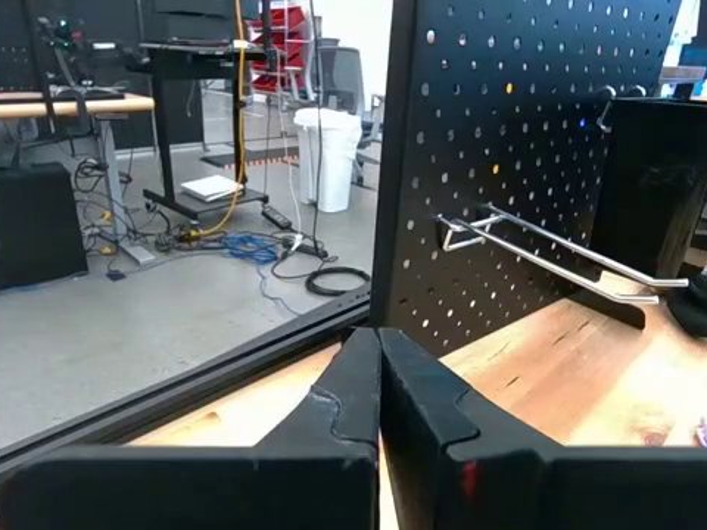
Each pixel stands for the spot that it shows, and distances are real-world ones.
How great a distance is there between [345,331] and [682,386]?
0.252 metres

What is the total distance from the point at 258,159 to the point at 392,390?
349.9 centimetres

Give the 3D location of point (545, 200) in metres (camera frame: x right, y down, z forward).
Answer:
(0.146, -0.049, 0.367)

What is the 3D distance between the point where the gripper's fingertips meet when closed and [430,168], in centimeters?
18.8

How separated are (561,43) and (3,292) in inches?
91.64

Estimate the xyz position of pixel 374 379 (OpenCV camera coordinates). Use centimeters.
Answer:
(0.3, 1.9, 7.9)

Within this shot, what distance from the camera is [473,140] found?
293 millimetres

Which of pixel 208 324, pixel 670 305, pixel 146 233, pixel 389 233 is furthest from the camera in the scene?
pixel 146 233

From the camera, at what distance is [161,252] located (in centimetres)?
238.9

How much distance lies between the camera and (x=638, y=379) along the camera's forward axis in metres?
0.356

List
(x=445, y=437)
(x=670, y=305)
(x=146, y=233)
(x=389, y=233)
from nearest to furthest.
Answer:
1. (x=445, y=437)
2. (x=389, y=233)
3. (x=670, y=305)
4. (x=146, y=233)

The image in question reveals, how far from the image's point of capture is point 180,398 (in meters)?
0.303

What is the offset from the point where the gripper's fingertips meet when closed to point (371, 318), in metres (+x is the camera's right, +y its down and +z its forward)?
(0.005, 0.015, 0.204)

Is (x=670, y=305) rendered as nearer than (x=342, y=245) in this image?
Yes

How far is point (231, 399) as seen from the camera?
310 millimetres

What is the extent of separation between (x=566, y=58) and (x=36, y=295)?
7.318 feet

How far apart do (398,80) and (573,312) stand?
0.968ft

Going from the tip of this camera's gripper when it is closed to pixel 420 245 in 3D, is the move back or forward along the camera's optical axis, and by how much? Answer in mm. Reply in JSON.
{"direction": "forward", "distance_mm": 187}

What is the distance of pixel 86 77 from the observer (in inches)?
81.50

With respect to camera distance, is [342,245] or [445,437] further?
[342,245]

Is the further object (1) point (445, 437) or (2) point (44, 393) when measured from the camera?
(2) point (44, 393)

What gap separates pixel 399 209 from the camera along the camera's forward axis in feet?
0.900

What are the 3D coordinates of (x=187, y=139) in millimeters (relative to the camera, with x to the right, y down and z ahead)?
(-1123, -851, 3190)

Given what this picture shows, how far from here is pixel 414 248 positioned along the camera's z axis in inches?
11.60

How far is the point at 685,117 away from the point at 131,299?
2.018m

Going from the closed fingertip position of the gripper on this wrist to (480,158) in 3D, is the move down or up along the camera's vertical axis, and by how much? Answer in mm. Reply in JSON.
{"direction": "up", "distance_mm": 87}

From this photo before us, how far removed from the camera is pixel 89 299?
76.64 inches
